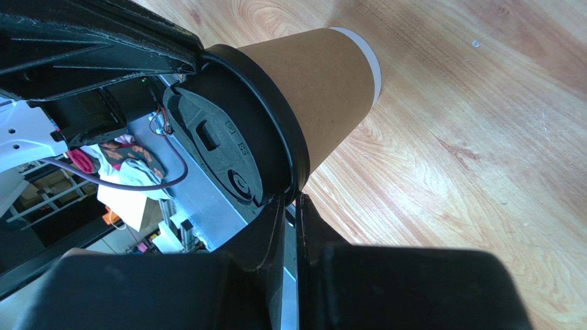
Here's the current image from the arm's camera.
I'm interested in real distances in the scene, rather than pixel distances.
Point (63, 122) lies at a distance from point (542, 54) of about 45.9 cm.
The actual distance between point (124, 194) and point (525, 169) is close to 136.6 cm.
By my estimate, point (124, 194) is 123.9 cm from the camera.
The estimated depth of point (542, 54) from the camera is 12.1 cm.
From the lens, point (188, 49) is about 13.1 cm away.
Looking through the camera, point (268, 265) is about 6.9 cm away.
